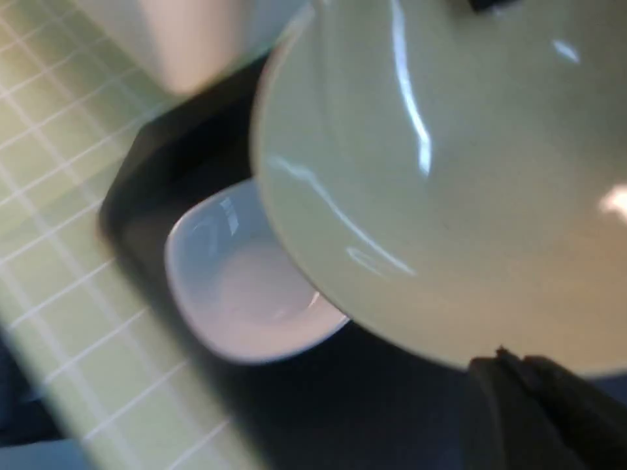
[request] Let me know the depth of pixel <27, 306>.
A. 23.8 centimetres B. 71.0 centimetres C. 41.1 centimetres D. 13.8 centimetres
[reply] C.
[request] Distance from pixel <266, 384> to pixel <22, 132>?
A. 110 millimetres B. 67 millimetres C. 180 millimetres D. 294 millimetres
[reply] D.
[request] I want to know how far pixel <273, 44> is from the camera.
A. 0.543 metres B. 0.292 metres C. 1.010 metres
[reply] A.
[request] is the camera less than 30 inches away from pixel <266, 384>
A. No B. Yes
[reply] B.
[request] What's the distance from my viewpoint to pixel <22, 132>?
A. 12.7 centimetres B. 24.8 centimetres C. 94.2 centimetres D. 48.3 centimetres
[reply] D.
